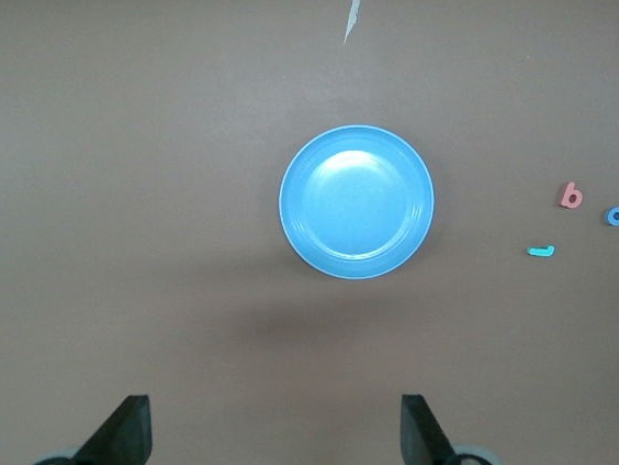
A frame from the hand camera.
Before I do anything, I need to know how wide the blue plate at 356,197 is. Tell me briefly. Best guess: 0.198 meters.
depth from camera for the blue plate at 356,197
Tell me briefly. The camera is 0.559 meters from the blue plate at 356,197.
